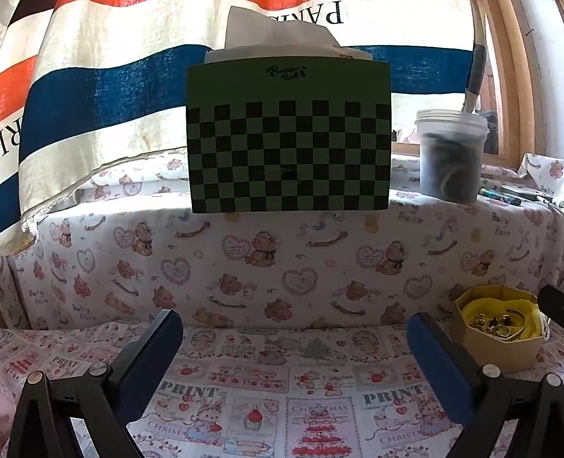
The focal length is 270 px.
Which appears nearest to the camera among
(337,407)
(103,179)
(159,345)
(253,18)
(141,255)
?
(159,345)

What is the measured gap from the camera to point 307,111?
19.6cm

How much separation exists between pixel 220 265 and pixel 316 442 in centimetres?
18.6

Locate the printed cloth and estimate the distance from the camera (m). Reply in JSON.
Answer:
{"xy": [250, 400], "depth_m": 0.182}

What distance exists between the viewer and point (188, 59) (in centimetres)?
20.4

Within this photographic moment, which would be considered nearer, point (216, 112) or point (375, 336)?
point (216, 112)

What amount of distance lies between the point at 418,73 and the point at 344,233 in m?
0.219

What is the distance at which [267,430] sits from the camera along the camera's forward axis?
0.506ft

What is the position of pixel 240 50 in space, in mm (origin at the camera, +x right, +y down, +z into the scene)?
(-38, -158, 196)

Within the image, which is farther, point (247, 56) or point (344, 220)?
point (344, 220)

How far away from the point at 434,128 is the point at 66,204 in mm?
507

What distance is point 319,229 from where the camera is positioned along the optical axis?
250 millimetres

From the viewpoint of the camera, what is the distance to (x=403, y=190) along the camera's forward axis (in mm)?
312

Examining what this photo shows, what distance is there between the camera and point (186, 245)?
259mm

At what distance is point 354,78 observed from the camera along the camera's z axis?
0.609 ft

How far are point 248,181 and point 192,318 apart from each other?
0.174 meters

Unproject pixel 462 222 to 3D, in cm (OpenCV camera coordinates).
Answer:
(19.4, -0.8, 24.0)

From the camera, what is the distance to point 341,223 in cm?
24.7
